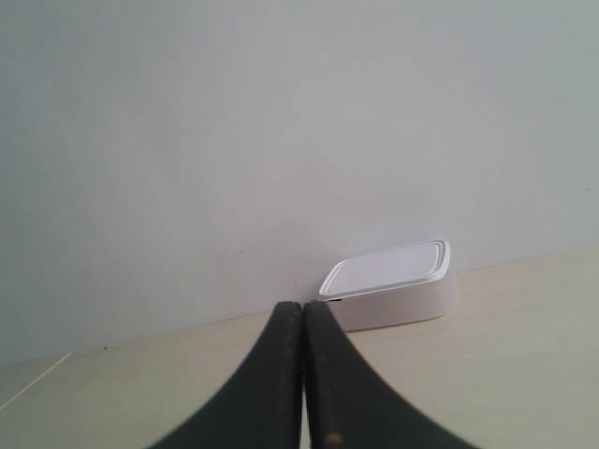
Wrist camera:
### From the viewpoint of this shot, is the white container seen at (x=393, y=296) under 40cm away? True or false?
false

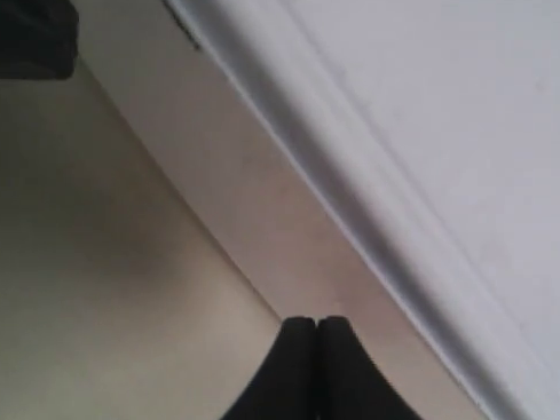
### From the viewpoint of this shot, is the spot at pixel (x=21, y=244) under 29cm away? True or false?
true

